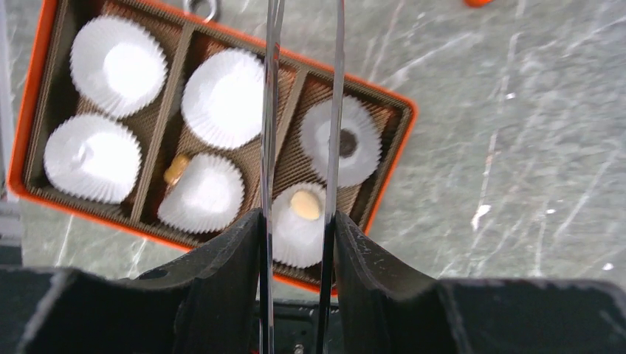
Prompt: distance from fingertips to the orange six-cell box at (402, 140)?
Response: 16.5 cm.

